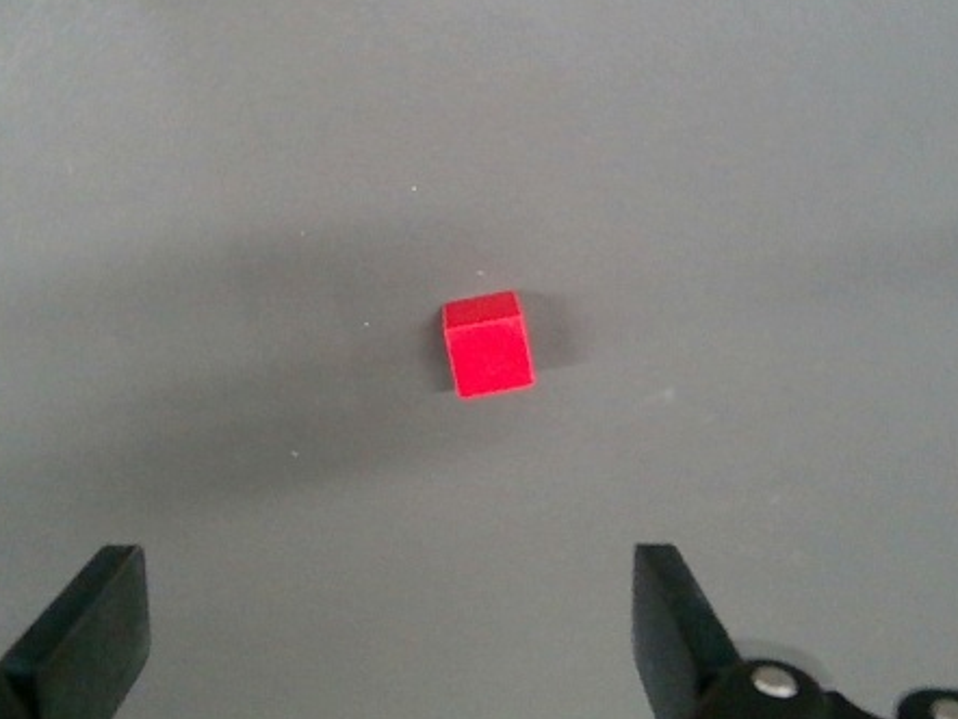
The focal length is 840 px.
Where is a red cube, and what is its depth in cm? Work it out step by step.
Pixel: (488, 347)
Opposite edges: (477, 297), (498, 393)
Span in the image = √((498 - 477)² + (393 - 297)²) = 98 px
Physical span ≈ 4.5 cm
Distance from the camera = focal length × physical span / span in the image = 840 × 4.5 / 98 = 38.6 cm
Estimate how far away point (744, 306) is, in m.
0.409
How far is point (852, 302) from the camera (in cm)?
40.8
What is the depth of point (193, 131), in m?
0.381
